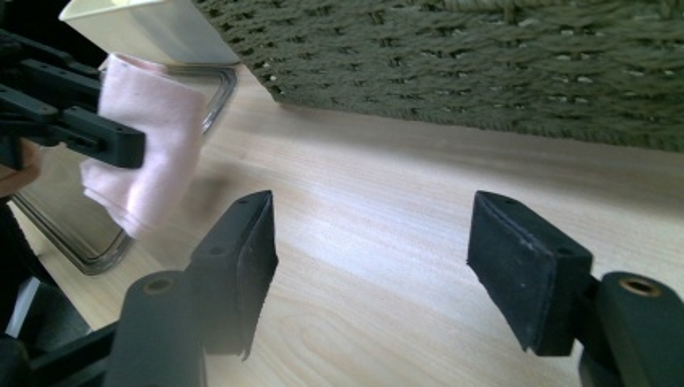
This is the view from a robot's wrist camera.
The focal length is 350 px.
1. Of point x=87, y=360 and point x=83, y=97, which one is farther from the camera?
point x=83, y=97
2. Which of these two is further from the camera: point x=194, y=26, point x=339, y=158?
point x=194, y=26
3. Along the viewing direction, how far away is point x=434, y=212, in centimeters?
16.5
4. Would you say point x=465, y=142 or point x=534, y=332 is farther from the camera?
point x=465, y=142
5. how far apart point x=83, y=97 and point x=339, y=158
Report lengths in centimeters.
16.5
